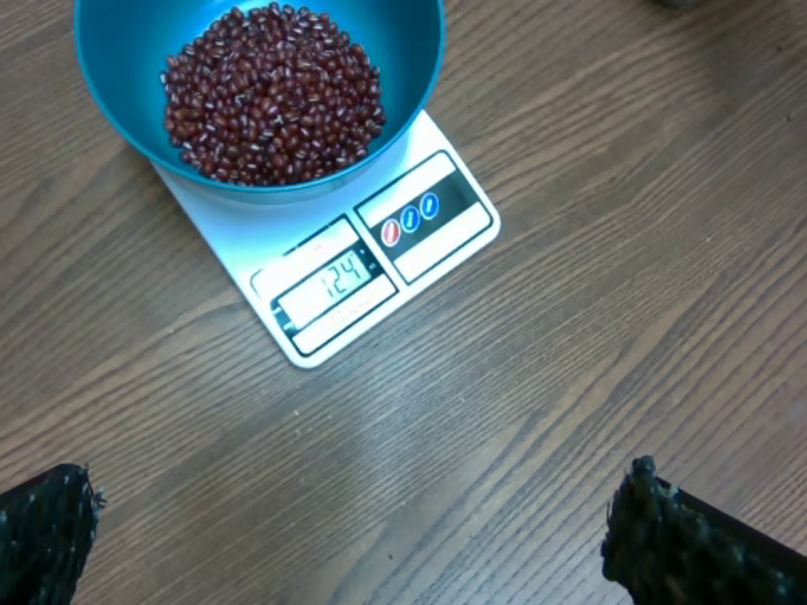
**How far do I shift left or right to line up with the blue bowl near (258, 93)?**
left: 0.055m

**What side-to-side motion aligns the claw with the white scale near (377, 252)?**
right: 0.010m

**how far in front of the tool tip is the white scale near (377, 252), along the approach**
0.229m

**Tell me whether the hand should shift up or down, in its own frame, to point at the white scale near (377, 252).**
down

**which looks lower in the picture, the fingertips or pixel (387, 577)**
pixel (387, 577)

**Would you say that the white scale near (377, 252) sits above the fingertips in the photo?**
yes

